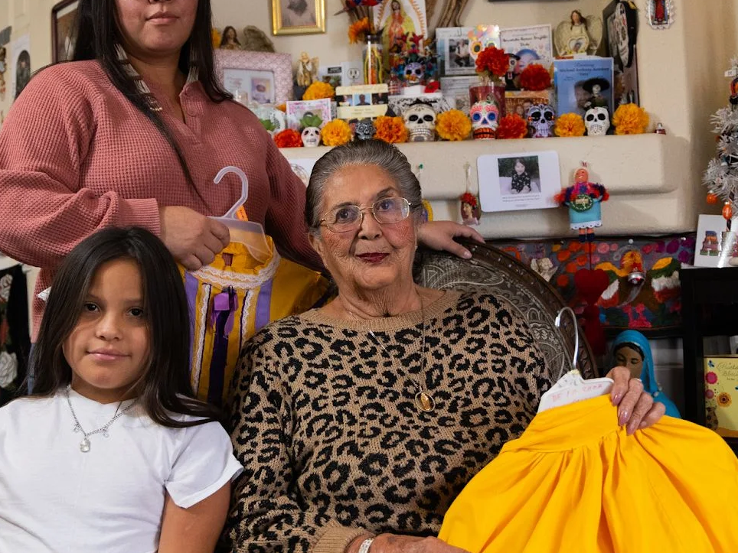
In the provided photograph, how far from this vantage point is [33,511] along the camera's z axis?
1465 mm

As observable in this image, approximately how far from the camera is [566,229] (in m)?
2.75

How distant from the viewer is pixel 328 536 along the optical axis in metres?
1.47

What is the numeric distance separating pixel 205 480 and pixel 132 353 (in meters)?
0.22

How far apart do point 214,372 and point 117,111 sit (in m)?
0.50

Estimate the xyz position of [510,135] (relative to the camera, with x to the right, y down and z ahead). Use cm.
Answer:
(40, -40, 276)

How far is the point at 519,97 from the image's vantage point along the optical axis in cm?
288

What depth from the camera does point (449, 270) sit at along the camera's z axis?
2.11m

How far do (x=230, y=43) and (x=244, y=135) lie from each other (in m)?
1.26

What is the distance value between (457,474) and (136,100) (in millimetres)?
855

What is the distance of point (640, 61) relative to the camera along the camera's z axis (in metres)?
2.70

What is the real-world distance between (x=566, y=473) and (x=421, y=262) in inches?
30.5

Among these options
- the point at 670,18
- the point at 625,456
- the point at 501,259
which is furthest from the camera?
the point at 670,18

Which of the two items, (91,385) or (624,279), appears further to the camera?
(624,279)

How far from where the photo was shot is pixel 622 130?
2.66 m

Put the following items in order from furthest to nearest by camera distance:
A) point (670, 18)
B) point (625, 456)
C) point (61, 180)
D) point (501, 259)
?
point (670, 18) > point (501, 259) > point (61, 180) > point (625, 456)

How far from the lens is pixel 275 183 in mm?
2051

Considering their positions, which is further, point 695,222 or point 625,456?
point 695,222

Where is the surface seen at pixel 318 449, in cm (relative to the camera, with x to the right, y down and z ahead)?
(-8, 28, 159)

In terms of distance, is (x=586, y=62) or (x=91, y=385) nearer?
(x=91, y=385)

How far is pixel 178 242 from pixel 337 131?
1240 millimetres

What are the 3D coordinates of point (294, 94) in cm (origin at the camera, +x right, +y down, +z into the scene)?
(-24, -58, 308)

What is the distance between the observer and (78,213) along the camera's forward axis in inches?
61.9
